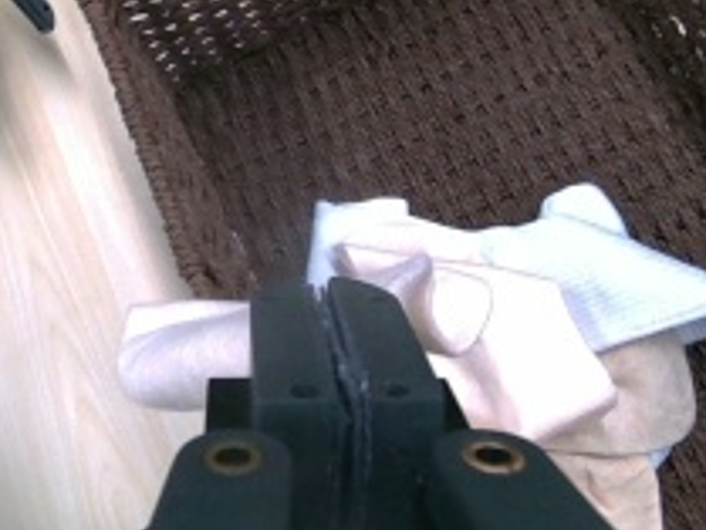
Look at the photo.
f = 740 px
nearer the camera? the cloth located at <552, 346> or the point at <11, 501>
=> The cloth located at <552, 346>
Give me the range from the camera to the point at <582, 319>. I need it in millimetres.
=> 333 millimetres
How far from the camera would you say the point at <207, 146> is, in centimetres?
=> 39.8 centimetres
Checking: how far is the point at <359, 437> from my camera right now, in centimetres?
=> 8.2 centimetres
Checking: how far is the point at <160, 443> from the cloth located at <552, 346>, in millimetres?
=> 191 millimetres
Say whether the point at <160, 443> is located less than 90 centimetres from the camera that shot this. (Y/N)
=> Y
